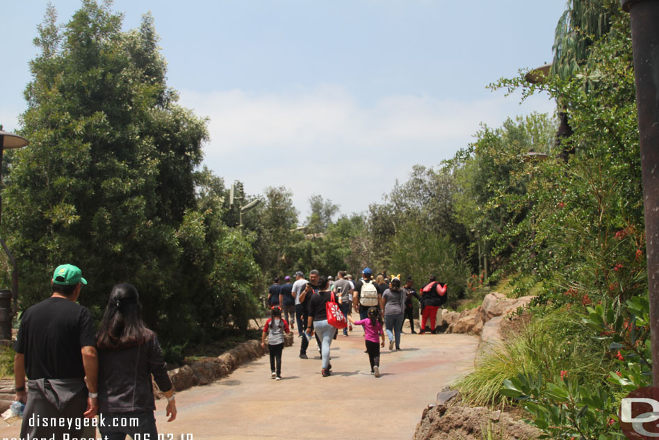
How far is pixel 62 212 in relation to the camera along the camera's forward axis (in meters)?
8.63

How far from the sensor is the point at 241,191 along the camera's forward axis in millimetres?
28681

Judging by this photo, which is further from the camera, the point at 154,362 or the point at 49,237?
the point at 49,237

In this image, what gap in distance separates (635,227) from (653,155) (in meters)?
4.45

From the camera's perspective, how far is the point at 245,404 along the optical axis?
8287mm

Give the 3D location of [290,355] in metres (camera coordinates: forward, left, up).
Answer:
(13.37, 0.91, -3.15)

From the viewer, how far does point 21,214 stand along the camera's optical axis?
8.88m

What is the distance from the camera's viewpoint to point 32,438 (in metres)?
4.09

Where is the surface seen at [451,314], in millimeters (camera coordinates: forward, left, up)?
(18119, -3843, -2970)

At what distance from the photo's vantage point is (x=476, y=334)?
15.6 m

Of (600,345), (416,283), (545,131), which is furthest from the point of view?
(545,131)

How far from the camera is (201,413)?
25.4ft

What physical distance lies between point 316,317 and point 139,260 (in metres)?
3.35

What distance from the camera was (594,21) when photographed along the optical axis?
44.7ft

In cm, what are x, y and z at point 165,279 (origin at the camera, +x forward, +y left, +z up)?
(978, 280, -101)

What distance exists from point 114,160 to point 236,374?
14.8 ft

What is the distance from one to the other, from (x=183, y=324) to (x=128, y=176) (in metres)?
3.00

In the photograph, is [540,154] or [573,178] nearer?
[573,178]

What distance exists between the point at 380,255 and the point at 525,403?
111 feet

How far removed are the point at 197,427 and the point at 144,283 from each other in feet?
10.6

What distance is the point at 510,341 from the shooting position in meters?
6.70

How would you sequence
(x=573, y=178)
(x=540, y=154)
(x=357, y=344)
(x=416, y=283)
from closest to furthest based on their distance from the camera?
(x=573, y=178) → (x=540, y=154) → (x=357, y=344) → (x=416, y=283)
